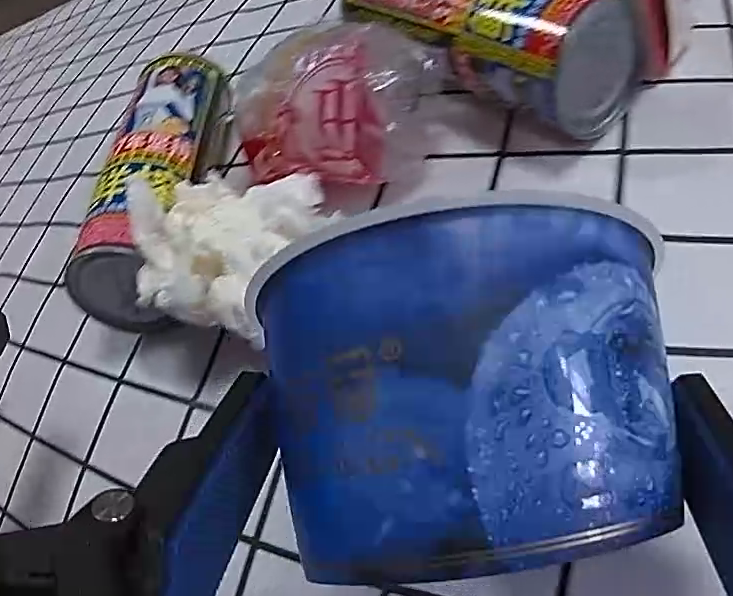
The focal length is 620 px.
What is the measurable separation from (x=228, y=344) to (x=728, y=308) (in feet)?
0.553

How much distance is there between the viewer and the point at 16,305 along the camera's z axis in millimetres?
308

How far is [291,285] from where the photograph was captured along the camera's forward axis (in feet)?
0.339

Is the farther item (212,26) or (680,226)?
(212,26)

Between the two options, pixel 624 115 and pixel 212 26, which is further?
pixel 212 26

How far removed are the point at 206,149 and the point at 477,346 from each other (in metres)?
0.207

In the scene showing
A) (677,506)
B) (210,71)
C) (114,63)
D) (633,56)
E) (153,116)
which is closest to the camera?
(677,506)

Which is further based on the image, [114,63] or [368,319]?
[114,63]

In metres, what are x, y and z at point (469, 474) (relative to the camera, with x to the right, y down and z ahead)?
(0.014, 0.025, 0.084)

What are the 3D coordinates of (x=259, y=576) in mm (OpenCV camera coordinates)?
(-34, 82, 167)

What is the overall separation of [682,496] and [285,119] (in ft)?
0.573

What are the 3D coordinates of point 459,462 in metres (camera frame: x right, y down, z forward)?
(0.013, 0.024, 0.085)

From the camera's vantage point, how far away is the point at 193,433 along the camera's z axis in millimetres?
207

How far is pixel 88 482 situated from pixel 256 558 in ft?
0.289

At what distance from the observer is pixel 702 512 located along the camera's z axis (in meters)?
0.088

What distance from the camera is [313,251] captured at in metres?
0.100

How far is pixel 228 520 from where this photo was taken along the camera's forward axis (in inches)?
3.78

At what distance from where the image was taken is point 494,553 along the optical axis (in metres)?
0.081

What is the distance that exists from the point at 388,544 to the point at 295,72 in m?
0.171

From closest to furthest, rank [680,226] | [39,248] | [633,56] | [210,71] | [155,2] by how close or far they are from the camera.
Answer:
[680,226] < [633,56] < [210,71] < [39,248] < [155,2]

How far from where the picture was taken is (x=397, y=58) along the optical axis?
0.198 m

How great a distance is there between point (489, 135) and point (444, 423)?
165 mm

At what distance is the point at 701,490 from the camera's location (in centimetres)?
8.8
